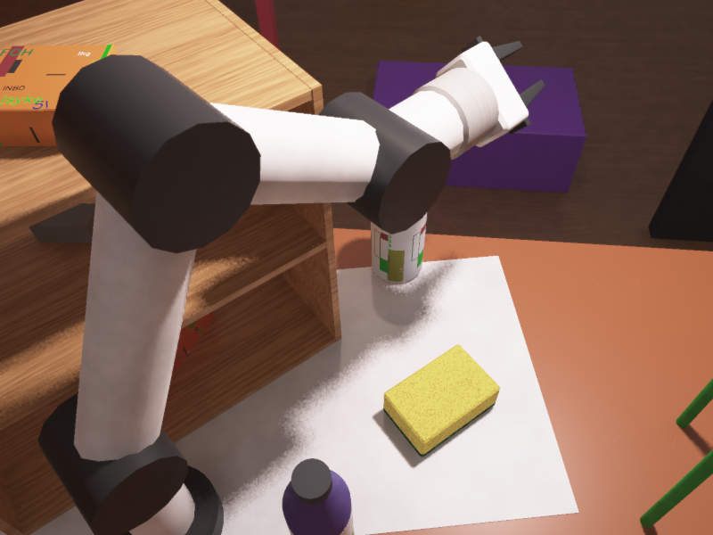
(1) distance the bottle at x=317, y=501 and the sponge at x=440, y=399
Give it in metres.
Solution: Looks like 0.218 m.
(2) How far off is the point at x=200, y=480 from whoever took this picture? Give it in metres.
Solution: 0.587 m, roughly.
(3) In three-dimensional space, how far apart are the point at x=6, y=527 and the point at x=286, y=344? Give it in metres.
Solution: Best guess: 0.320 m.
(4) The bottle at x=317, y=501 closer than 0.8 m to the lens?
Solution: Yes.
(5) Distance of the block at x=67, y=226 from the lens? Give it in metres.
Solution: 0.575 m from the camera.
